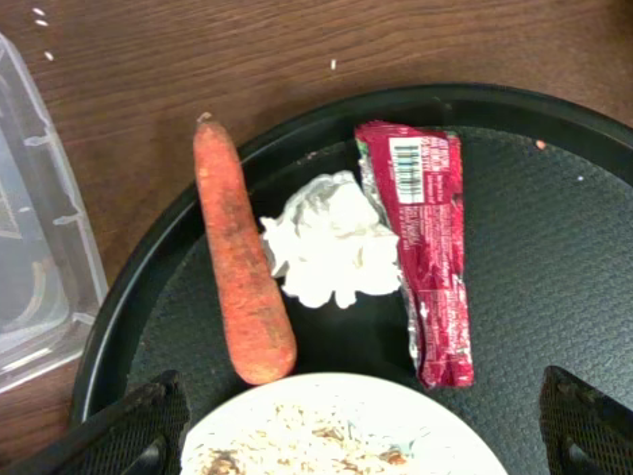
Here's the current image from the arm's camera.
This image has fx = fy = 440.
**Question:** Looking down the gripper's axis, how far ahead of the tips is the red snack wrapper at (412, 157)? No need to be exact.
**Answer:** Close to 0.15m.

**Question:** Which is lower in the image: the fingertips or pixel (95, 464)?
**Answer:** In the image, pixel (95, 464) appears lower than the fingertips.

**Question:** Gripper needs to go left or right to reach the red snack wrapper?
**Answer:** Going by the photo, right.

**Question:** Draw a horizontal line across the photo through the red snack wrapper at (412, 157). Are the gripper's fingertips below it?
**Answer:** Yes.

